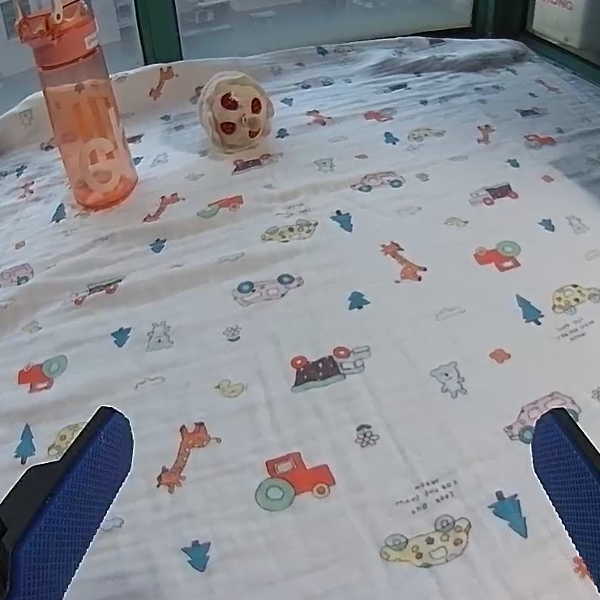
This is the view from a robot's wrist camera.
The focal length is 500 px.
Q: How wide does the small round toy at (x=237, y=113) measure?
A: The breadth of the small round toy at (x=237, y=113) is about 8.3 cm.
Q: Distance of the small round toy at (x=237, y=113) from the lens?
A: The small round toy at (x=237, y=113) sits 50.7 cm from the camera.
